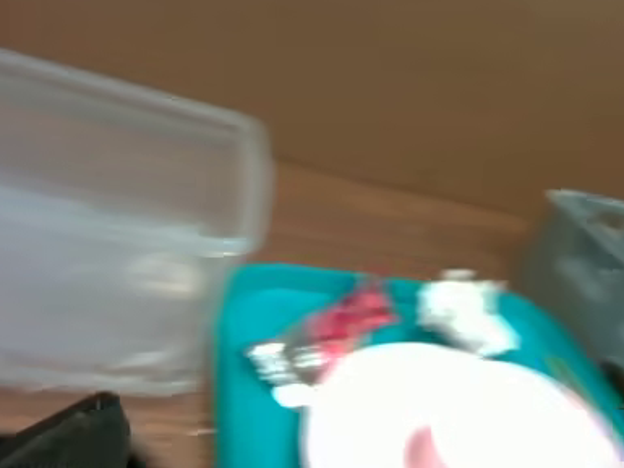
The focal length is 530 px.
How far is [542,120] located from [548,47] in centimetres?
9.3

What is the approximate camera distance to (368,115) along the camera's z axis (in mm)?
613

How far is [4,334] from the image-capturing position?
287mm

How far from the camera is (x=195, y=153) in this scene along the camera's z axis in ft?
1.377

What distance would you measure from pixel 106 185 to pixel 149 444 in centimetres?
22.6

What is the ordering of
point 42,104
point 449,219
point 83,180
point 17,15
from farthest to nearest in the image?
point 449,219
point 17,15
point 83,180
point 42,104

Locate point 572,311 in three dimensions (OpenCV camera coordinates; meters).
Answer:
(0.245, 0.073, 0.467)

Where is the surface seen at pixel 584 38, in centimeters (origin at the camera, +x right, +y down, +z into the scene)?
(32.3, -23.4, 58.8)

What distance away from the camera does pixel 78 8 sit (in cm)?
52.4

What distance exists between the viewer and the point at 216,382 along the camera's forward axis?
309mm

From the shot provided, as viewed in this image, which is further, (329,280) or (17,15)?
(17,15)

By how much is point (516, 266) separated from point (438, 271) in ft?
0.342

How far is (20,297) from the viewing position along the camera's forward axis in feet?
0.901

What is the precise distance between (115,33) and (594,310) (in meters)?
0.523

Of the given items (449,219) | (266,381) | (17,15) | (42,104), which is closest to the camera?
(266,381)

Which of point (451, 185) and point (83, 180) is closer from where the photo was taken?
point (83, 180)

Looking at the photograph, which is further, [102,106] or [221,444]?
[102,106]

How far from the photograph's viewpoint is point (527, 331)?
454 millimetres

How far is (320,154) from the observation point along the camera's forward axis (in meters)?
0.633

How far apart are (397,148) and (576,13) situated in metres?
0.257

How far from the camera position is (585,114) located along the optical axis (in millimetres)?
644

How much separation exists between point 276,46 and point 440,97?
198 mm

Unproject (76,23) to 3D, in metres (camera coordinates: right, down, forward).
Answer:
(-0.221, -0.200, 0.531)
